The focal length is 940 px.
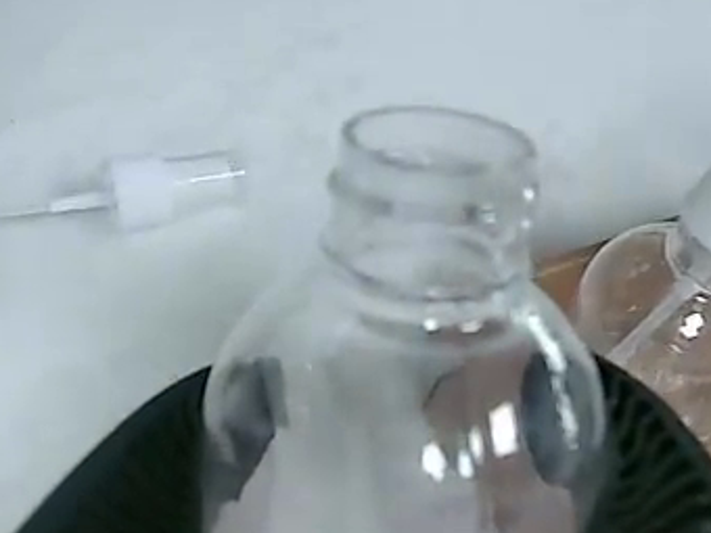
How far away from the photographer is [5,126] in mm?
322

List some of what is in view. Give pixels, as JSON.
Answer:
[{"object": "clear bottle", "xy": [413, 396]}]

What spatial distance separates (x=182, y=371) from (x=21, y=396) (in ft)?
0.14

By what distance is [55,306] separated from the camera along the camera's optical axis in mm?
283

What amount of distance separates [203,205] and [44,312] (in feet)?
0.20

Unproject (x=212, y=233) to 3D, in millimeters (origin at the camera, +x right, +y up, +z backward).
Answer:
(-46, 11, -310)

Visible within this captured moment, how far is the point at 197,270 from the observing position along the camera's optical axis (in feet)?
0.98

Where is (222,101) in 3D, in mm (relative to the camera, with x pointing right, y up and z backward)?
(-48, 60, -347)

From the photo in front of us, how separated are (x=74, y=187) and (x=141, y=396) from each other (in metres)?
0.08

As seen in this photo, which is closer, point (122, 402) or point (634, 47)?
point (122, 402)

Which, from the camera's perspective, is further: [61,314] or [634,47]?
[634,47]

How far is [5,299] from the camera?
0.926ft

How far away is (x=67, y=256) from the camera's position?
0.968ft

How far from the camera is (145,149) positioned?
327 millimetres

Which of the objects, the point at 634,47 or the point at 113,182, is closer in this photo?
the point at 113,182

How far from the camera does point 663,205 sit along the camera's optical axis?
0.35m

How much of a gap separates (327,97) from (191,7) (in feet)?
0.22

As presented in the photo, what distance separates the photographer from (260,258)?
0.31 metres
